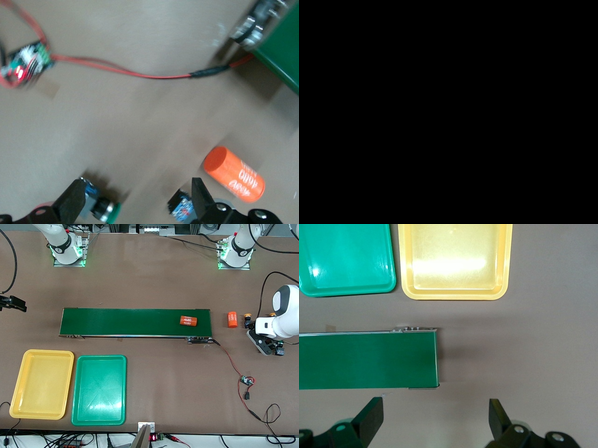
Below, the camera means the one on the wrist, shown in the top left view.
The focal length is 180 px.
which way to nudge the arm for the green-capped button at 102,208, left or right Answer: left
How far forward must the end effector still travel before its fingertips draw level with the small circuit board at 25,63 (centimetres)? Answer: 7.6
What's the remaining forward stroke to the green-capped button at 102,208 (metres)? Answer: 0.087
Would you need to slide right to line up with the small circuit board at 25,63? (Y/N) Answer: N
